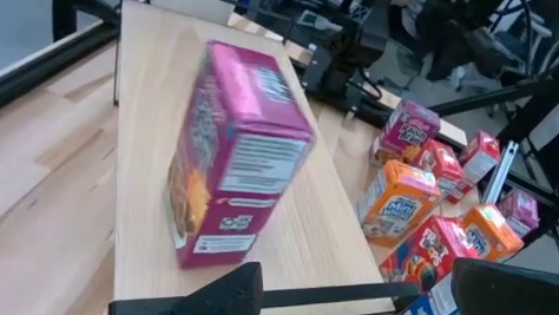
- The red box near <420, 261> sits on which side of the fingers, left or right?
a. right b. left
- a
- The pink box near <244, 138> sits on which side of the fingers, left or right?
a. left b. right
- a
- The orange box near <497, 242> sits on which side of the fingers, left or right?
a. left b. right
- b
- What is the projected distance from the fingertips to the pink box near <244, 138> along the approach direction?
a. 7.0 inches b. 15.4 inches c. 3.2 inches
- c
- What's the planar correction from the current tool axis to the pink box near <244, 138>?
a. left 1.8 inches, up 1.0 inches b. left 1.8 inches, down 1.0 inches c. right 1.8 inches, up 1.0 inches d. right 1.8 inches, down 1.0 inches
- a
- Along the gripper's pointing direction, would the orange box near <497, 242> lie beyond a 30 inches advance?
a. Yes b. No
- b
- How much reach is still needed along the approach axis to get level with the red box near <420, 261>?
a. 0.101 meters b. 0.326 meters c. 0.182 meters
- b
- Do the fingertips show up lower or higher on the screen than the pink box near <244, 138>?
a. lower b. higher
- a
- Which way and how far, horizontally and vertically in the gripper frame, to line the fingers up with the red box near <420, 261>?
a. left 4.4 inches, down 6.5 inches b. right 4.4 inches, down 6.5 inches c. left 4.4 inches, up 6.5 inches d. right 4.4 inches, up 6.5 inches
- b
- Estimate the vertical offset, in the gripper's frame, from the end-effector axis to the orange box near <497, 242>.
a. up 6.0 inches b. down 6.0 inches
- b
